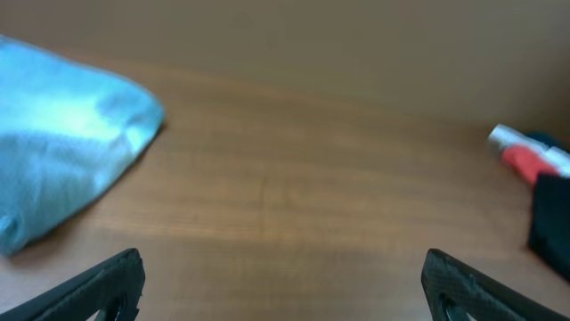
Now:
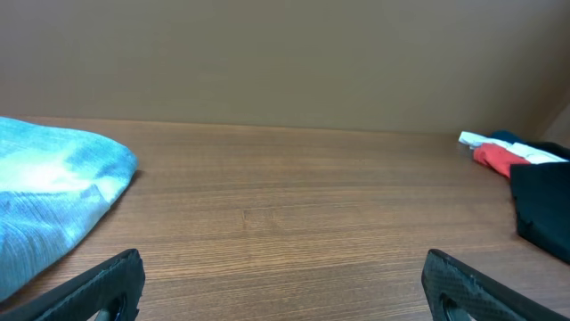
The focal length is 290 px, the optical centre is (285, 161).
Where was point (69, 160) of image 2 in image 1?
[100, 105]
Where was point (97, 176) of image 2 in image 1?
[125, 125]
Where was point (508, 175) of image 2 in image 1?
[533, 182]
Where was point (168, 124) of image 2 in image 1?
[197, 75]
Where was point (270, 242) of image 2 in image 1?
[283, 217]
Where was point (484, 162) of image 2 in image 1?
[511, 165]
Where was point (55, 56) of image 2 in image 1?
out of view
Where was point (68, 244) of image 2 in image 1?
[96, 190]
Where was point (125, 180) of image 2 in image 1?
[150, 133]
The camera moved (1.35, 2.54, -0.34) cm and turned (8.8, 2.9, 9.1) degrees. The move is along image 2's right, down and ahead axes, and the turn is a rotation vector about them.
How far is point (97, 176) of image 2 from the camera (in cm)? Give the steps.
Match in image 1: (125, 125)
Lens distortion: small
Without the rotation = (125, 125) rotated by (-8.8, -2.9, -9.1) degrees = (105, 197)
Disparity in y = 197 − 176 = 21 px
Pixels from centre = 197 − 161 = 36 px
Depth = (focal length × move down − pixels from centre × move ahead) / disparity = (290 × 2.54 − 36 × (-0.34)) / 21 = (736.6 − (-12.24)) / 21 = 748.84 / 21 = 35.7 cm
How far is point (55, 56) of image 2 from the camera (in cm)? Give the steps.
Match in image 1: out of view, so can't triangulate
Estimated depth ≈ 47.6 cm
